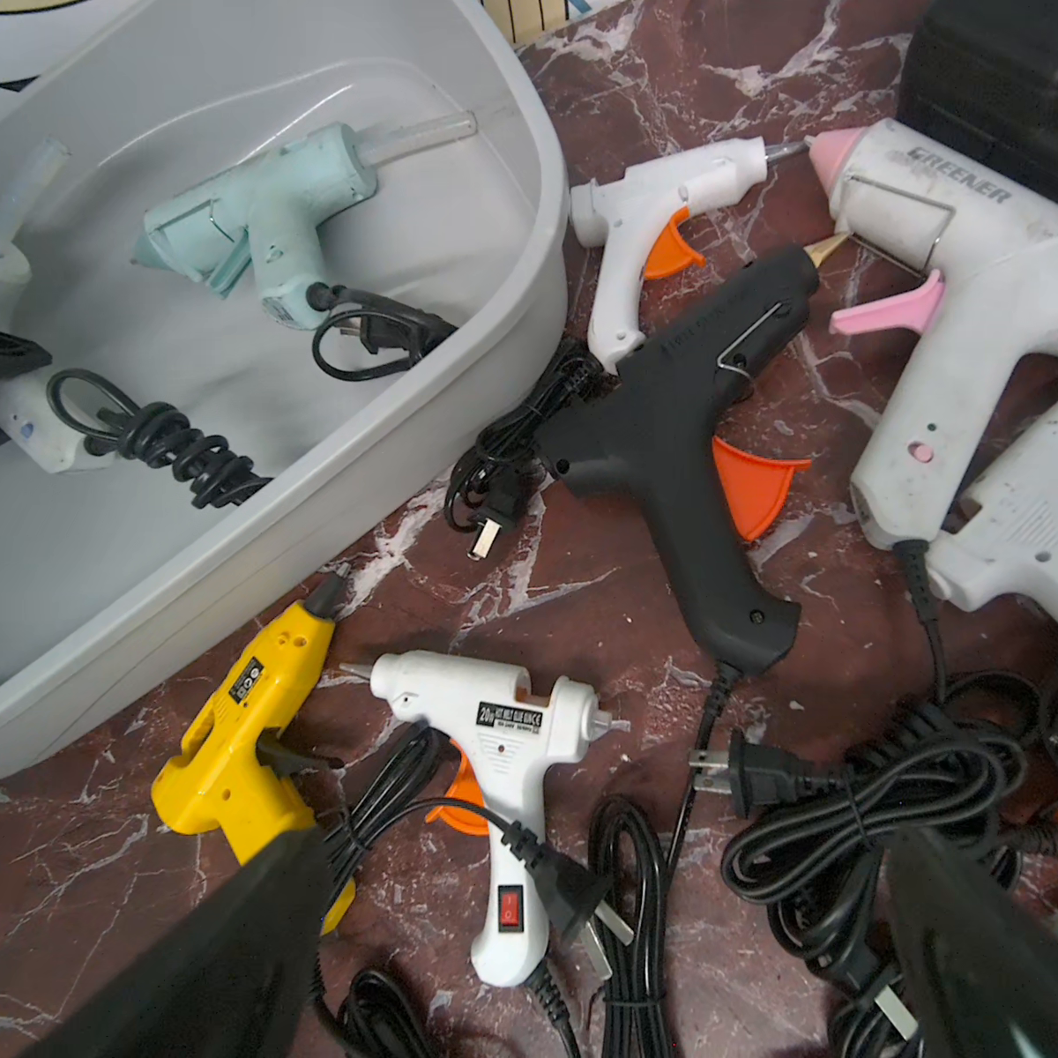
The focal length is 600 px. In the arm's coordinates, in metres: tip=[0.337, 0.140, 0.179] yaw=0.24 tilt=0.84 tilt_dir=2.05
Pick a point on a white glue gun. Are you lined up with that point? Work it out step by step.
White glue gun: pixel (625, 214)
Where the gripper would land if it went straight down: (697, 798)
Offset right in the picture ≈ -0.023 m
Offset up in the picture ≈ 0.255 m
Picture right, in the arm's axes = (cos(yaw), sin(yaw)) = (cos(0.24), sin(0.24)) = (0.971, 0.238)
Picture up, in the arm's axes = (-sin(yaw), cos(yaw)) = (-0.238, 0.971)
Move = offset right × picture right + offset up × picture up = -0.023 × (0.971, 0.238) + 0.255 × (-0.238, 0.971) = (-0.083, 0.242) m
Target = tip + move = (0.337, 0.140) + (-0.083, 0.242) = (0.254, 0.382) m
Distance to move = √((-0.083)² + 0.242²) = 0.256 m
Lined up (within 0.02 m)? 0.256 ≥ 0.02, so no
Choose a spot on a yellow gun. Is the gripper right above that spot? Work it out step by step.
Yellow gun: pixel (225, 784)
Where the gripper would land if it went straight down: (697, 798)
Offset right in the picture ≈ -0.215 m
Offset up in the picture ≈ -0.001 m
Picture right, in the arm's axes = (cos(yaw), sin(yaw)) = (cos(0.24), sin(0.24)) = (0.971, 0.238)
Picture up, in the arm's axes = (-sin(yaw), cos(yaw)) = (-0.238, 0.971)
Move = offset right × picture right + offset up × picture up = -0.215 × (0.971, 0.238) + (-0.001) × (-0.238, 0.971) = (-0.209, -0.052) m
Target = tip + move = (0.337, 0.140) + (-0.209, -0.052) = (0.128, 0.088) m
Distance to move = √((-0.209)² + (-0.052)²) = 0.215 m
Lined up (within 0.02 m)? 0.215 ≥ 0.02, so no
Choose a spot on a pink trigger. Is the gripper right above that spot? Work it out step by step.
Pink trigger: pixel (907, 310)
Where the gripper would land if it went straight down: (697, 798)
Offset right in the picture ≈ 0.099 m
Offset up in the picture ≈ 0.182 m
Picture right, in the arm's axes = (cos(yaw), sin(yaw)) = (cos(0.24), sin(0.24)) = (0.971, 0.238)
Picture up, in the arm's axes = (-sin(yaw), cos(yaw)) = (-0.238, 0.971)
Move = offset right × picture right + offset up × picture up = 0.099 × (0.971, 0.238) + 0.182 × (-0.238, 0.971) = (0.053, 0.200) m
Target = tip + move = (0.337, 0.140) + (0.053, 0.200) = (0.390, 0.340) m
Distance to move = √(0.053² + 0.200²) = 0.207 m
Lined up (within 0.02 m)? 0.207 ≥ 0.02, so no
